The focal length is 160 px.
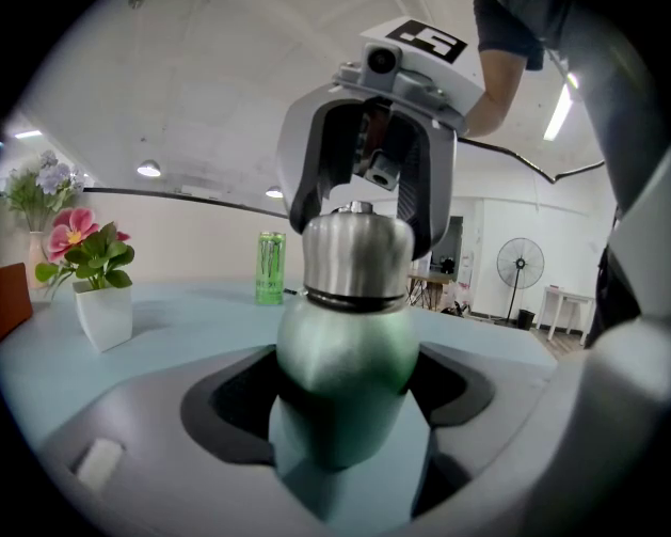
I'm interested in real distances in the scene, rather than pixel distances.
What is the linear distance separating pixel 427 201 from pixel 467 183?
3.512 meters

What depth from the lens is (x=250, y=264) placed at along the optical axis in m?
0.568

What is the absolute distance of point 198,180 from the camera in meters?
3.854

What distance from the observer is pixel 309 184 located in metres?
0.062

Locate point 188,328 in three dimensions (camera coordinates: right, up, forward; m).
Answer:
(-0.204, -0.083, 0.168)

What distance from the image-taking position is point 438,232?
6.2cm

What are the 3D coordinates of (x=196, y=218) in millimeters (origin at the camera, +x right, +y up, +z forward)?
(-435, 158, 398)

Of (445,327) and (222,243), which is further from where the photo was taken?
(222,243)

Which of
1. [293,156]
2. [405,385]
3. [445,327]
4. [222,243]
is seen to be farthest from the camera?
[222,243]

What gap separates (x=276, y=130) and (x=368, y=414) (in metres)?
4.254

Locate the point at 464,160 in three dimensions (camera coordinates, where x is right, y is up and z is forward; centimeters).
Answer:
(240.1, 200.3, 217.5)

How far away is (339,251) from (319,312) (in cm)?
3.2

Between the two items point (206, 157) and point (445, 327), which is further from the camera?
point (206, 157)

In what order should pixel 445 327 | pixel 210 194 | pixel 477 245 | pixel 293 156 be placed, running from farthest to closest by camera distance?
1. pixel 210 194
2. pixel 477 245
3. pixel 445 327
4. pixel 293 156

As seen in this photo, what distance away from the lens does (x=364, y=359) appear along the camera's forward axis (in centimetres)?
7.0

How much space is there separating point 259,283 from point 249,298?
0.228 feet

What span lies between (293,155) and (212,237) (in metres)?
0.550

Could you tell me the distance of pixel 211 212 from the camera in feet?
1.418

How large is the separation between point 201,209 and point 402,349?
61.0cm

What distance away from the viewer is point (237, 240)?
51.7cm

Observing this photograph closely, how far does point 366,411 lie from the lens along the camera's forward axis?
72 mm

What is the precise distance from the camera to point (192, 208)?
15.02 inches

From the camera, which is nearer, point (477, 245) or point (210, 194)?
point (477, 245)
